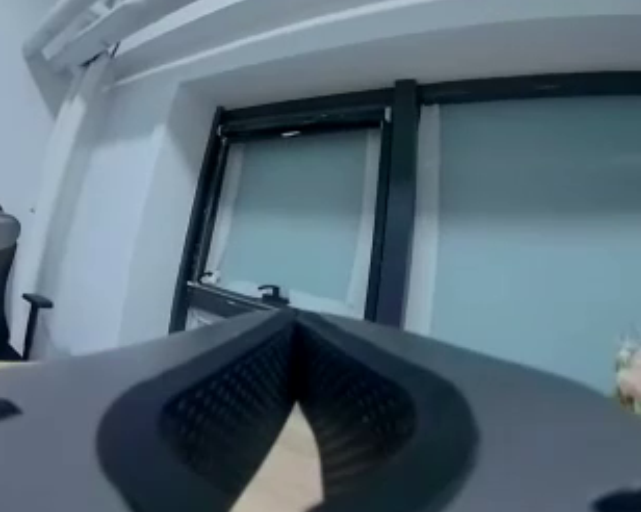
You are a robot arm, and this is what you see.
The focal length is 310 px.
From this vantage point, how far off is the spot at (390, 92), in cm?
About 103 centimeters

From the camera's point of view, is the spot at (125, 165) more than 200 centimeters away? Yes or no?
No

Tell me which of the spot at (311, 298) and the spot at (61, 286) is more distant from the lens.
The spot at (61, 286)

